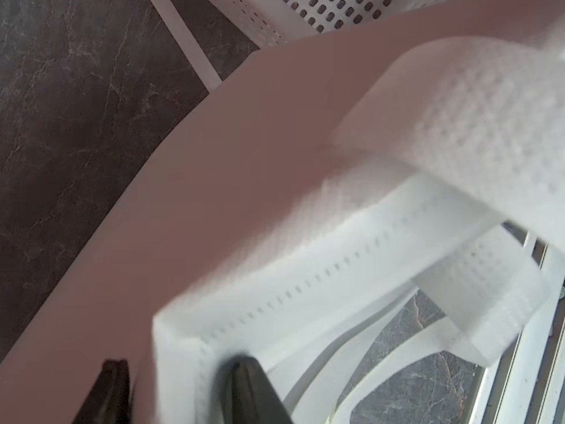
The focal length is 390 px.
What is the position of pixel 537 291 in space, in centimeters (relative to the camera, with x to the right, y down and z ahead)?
(6.5, 1.8, 12.9)

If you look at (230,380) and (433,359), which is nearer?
(230,380)

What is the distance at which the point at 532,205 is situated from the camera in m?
0.07

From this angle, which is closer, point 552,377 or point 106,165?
point 106,165

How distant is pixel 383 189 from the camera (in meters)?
0.08

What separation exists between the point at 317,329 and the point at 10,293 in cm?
25.7

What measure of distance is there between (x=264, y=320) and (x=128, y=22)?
0.29 m

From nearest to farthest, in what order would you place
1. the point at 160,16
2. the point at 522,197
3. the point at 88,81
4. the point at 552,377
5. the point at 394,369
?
the point at 522,197 → the point at 88,81 → the point at 160,16 → the point at 394,369 → the point at 552,377

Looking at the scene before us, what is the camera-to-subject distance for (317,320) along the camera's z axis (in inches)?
3.51

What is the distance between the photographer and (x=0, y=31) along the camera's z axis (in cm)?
25.4

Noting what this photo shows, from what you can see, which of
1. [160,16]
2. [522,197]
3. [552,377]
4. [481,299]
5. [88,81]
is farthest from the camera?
[552,377]

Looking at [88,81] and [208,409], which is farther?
[88,81]

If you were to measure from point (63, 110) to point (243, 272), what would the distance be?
262mm

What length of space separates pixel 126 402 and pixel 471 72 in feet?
0.29

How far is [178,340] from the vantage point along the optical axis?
7.9 centimetres

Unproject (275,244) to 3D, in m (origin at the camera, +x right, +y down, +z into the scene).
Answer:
(-0.002, 0.006, 0.081)

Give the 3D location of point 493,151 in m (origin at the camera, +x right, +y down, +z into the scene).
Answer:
(0.033, -0.010, 0.073)

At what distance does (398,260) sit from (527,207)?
0.074 ft

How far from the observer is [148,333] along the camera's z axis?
0.08 m

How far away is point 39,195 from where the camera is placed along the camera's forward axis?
0.26 meters

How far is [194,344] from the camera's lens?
3.16 inches

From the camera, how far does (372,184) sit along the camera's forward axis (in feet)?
0.27
